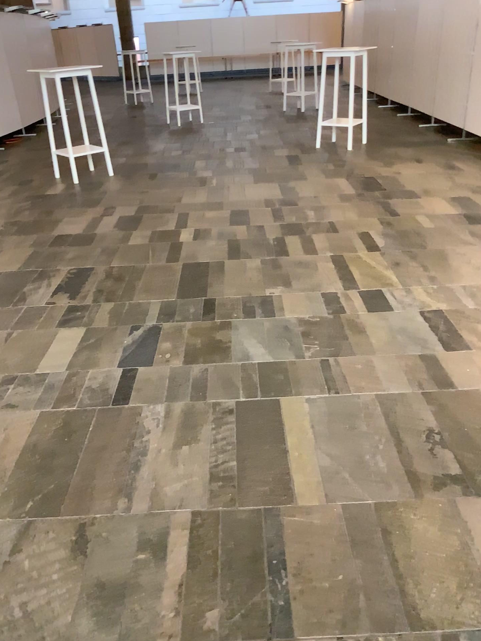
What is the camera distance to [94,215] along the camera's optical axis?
4.91m

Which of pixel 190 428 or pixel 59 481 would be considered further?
pixel 190 428

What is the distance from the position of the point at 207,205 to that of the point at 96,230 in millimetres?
1060

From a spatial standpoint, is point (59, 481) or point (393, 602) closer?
point (393, 602)

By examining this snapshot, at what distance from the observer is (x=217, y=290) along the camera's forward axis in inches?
133

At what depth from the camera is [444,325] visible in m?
2.84

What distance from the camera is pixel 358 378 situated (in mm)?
2468

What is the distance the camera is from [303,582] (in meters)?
1.58

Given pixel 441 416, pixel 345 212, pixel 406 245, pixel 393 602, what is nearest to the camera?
pixel 393 602

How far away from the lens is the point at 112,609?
1529mm

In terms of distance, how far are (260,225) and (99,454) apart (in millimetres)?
2771

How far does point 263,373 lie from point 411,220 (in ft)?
8.15

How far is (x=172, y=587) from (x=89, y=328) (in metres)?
1.75

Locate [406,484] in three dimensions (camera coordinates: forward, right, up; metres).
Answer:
(1.88, 0.58, -0.57)

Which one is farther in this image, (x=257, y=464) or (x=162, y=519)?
(x=257, y=464)

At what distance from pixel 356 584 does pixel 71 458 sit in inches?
45.1

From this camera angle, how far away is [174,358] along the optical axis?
2.69 m

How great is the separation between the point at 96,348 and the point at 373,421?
1469 millimetres

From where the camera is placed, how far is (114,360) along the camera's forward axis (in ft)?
8.85

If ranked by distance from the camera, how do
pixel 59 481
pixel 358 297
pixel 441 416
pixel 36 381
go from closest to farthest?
pixel 59 481 < pixel 441 416 < pixel 36 381 < pixel 358 297

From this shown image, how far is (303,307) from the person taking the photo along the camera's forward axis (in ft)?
10.2

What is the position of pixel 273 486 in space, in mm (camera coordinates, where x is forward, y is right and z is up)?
(1905, 116, -590)

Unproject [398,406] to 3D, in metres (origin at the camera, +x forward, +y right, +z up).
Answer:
(2.27, 0.67, -0.36)
